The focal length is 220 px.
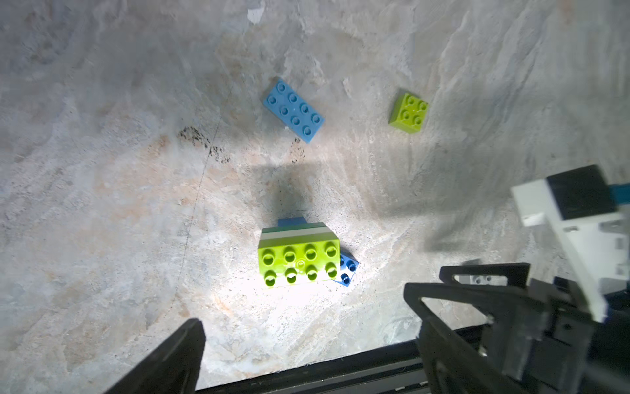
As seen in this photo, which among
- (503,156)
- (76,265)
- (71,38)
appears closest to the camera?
(71,38)

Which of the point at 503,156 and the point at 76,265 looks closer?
the point at 76,265

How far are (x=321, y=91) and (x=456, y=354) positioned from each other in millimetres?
250

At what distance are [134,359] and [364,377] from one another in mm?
291

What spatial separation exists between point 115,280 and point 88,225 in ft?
0.205

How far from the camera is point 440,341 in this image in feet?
0.263

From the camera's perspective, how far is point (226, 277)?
0.862 ft

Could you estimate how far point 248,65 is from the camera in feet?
0.792

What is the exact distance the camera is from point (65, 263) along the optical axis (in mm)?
235

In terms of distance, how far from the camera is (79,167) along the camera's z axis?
22.7 cm

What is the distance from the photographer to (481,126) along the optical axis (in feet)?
0.960

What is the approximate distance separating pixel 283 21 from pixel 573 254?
313 mm

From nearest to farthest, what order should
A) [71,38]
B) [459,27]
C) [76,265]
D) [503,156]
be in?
[71,38] → [76,265] → [459,27] → [503,156]

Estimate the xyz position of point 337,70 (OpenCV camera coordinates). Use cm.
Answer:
(3.0, -14.2, 25.7)

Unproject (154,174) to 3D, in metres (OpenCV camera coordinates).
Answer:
(-0.169, -0.027, 0.239)

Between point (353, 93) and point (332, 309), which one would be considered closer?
point (353, 93)

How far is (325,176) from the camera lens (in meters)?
0.268

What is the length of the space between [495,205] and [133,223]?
459 millimetres

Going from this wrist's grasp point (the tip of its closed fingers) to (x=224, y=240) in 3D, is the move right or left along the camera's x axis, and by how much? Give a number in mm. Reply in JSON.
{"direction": "left", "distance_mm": 101}

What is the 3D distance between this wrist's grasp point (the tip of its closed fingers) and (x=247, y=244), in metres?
0.184

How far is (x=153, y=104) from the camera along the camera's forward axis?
23.1cm

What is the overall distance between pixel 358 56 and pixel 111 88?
0.265m

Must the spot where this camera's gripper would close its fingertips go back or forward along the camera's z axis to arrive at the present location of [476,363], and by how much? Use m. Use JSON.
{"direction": "back", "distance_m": 0.027}

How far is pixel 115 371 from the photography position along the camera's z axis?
25.6 cm

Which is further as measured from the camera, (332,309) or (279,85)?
(332,309)

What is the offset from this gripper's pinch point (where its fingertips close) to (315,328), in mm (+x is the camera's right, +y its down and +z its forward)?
(5, 104, 192)

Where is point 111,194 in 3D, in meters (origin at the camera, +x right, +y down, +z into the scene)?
(-0.213, -0.007, 0.235)
